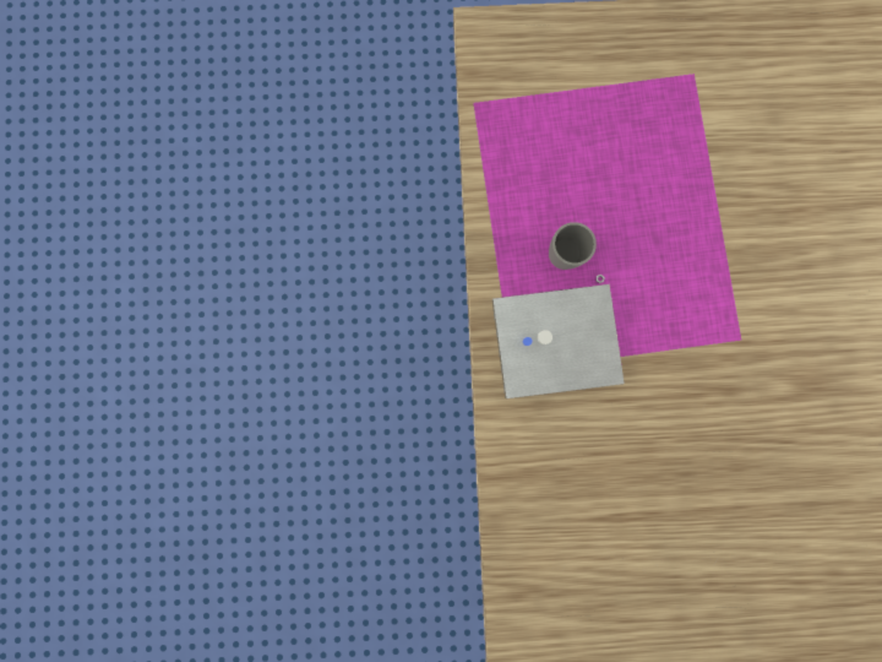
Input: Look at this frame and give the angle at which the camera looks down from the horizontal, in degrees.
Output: 85
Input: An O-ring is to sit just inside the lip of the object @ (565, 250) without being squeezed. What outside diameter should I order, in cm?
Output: 4.5
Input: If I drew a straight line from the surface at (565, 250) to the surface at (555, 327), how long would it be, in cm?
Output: 10.1
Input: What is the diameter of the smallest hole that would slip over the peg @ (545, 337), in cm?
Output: 1.7
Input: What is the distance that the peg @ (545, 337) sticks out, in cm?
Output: 1.0
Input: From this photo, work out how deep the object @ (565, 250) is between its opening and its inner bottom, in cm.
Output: 5.3
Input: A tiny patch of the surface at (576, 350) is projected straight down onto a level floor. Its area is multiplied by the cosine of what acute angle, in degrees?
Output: 0
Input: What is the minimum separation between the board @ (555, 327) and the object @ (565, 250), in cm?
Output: 2.4
